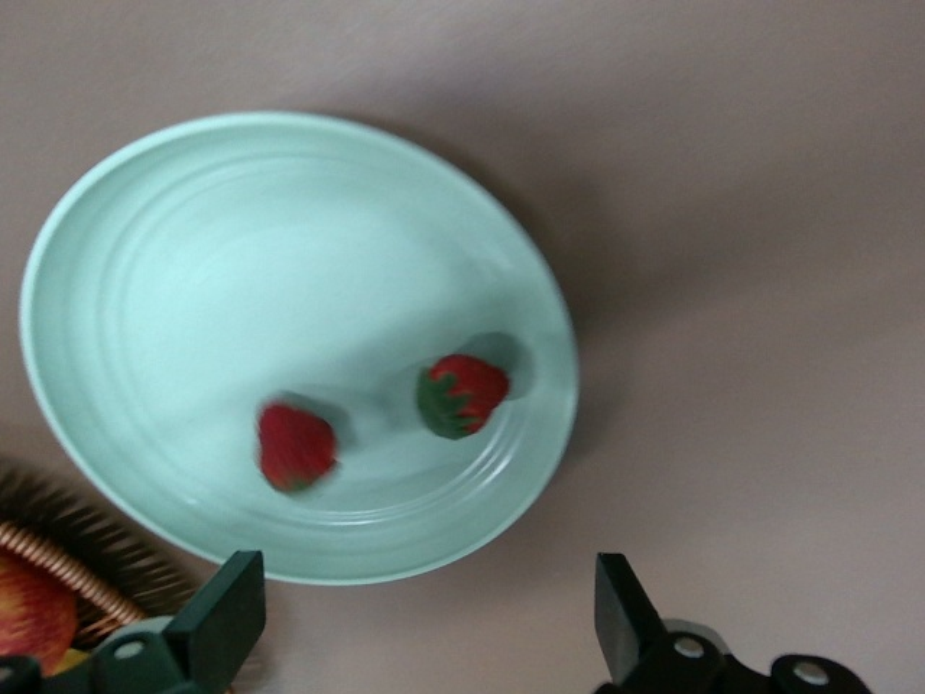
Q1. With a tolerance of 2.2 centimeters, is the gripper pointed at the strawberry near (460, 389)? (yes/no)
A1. No.

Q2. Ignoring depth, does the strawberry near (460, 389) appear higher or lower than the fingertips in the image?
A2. Higher.

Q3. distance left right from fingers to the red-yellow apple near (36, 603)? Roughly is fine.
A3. Left by 17 centimeters.

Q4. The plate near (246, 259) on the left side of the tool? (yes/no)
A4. Yes.

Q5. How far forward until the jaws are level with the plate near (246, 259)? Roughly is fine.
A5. 5 centimeters.

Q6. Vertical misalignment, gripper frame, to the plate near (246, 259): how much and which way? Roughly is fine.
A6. Up by 9 centimeters.

